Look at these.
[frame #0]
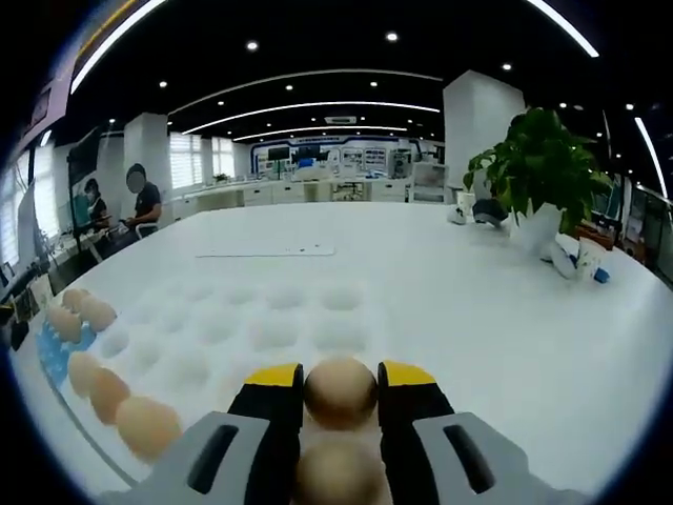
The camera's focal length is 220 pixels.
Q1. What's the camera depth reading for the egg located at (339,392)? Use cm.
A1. 8.8 centimeters

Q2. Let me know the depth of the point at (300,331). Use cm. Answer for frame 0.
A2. 16.2 centimeters

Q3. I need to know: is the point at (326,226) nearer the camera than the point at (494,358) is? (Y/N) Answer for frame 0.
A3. N

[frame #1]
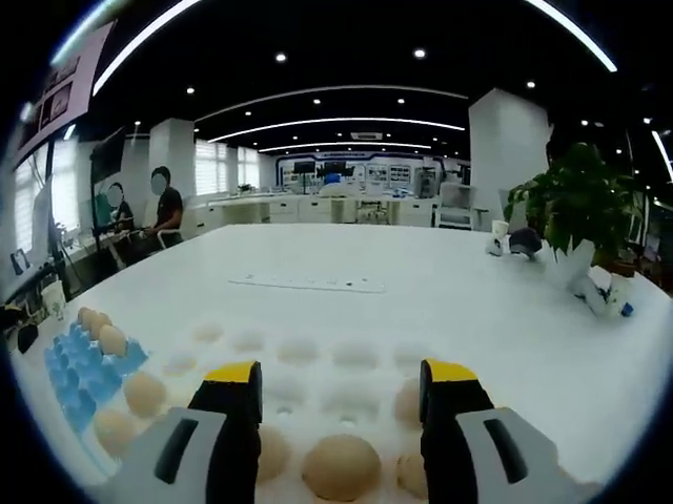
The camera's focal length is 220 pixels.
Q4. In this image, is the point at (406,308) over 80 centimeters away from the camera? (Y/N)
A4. N

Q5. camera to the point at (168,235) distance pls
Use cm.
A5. 158.6 centimeters

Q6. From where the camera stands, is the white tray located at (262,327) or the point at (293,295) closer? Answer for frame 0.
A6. the white tray located at (262,327)

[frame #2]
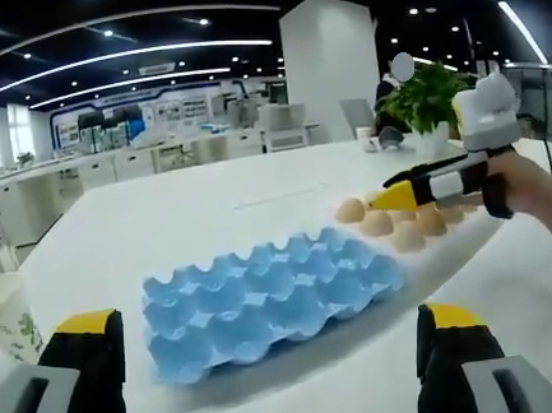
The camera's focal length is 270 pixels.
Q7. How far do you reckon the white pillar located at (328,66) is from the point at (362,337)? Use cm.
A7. 372.6 centimeters

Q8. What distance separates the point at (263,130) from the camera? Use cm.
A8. 323.2 centimeters

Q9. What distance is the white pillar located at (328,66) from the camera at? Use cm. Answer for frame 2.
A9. 328.6 centimeters

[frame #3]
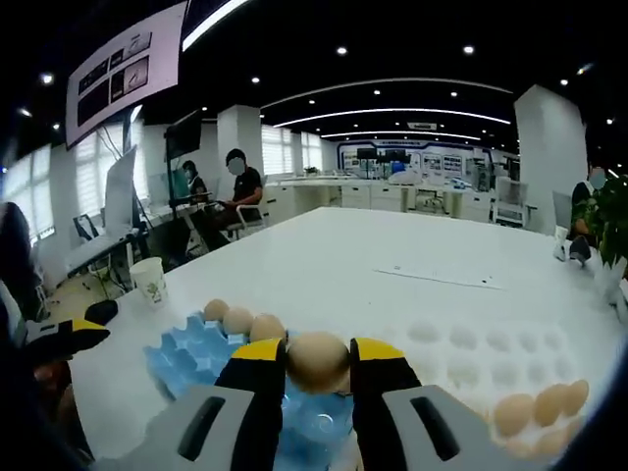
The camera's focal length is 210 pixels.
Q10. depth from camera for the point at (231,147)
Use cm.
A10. 372.2 centimeters

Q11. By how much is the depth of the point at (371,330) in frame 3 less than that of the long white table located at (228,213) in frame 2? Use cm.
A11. 28.1 centimeters

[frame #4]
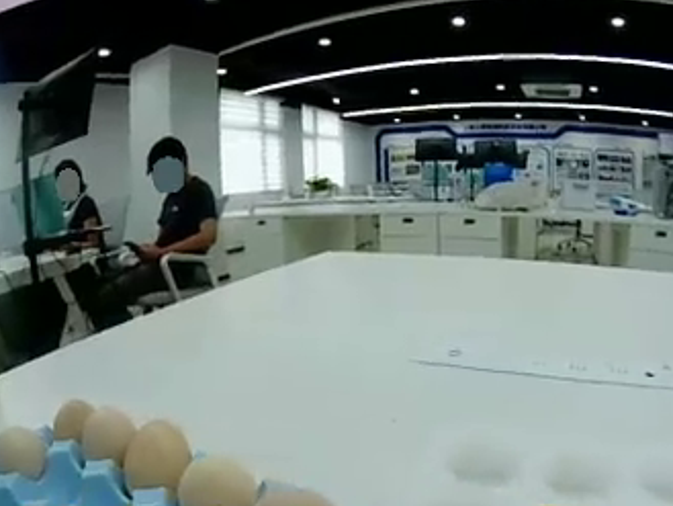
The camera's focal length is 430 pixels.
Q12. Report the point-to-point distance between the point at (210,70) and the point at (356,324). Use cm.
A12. 467.1 centimeters

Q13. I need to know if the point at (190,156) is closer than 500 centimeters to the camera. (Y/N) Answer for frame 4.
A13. Y

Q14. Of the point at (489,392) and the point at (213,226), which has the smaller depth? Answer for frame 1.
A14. the point at (489,392)

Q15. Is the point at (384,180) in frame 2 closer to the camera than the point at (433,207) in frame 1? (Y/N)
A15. Y

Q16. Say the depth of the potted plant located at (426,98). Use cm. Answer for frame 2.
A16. 74.1 centimeters

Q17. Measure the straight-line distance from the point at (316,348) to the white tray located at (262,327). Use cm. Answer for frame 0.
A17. 5.0 centimeters

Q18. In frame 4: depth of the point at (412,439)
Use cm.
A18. 27.4 centimeters

